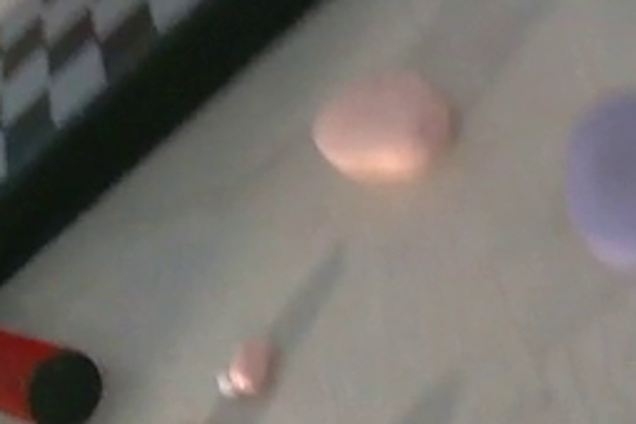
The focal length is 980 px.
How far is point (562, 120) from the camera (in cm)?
37.4
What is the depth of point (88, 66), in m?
0.534
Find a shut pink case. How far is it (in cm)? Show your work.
Position in the image: (385, 123)
Endpoints: (344, 174), (428, 82)
Size in the image = sqrt((428 - 344)**2 + (174 - 82)**2) = 125 px
True size ~ 5.2 cm
Distance = focal length * true size / size in the image = 980 * 5.2 / 125 = 40.8 cm
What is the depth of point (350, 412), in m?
0.370
